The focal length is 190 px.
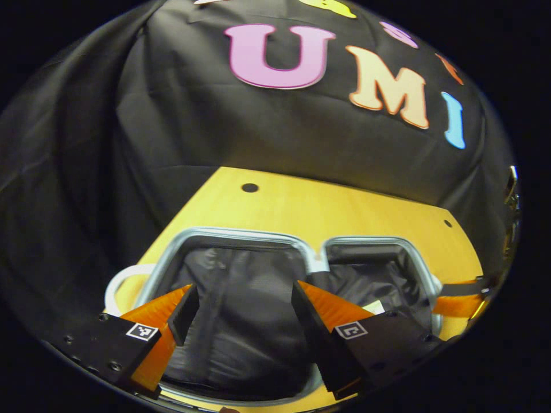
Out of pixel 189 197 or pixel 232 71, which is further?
pixel 189 197

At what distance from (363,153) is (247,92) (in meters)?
0.415

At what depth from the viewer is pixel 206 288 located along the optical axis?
22.8cm

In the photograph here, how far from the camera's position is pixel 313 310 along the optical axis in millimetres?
93

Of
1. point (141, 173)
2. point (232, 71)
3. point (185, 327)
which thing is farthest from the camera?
point (141, 173)

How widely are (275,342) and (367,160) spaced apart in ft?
1.988

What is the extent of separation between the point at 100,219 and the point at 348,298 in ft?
2.424

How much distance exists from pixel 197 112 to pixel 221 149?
6.71 inches

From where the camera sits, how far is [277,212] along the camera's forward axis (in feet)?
1.510

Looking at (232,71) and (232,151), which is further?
(232,151)

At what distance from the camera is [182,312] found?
0.282ft

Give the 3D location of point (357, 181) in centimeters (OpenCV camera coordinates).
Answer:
(29.3, -9.9, 60.0)

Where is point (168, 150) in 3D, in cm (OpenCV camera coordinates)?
(-37.5, -23.5, 55.0)

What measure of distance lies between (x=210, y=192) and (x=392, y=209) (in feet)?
2.015

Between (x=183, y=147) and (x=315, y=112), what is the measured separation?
0.455 metres

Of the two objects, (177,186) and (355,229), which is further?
(177,186)

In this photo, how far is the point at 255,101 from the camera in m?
0.455

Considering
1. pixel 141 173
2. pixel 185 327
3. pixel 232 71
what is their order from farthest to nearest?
pixel 141 173, pixel 232 71, pixel 185 327

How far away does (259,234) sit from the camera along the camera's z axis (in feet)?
0.962

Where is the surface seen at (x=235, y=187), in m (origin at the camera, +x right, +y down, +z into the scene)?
(-0.118, -0.063, 0.528)

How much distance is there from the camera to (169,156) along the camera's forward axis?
1.853 ft

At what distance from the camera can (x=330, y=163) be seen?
569mm

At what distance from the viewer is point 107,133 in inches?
14.50
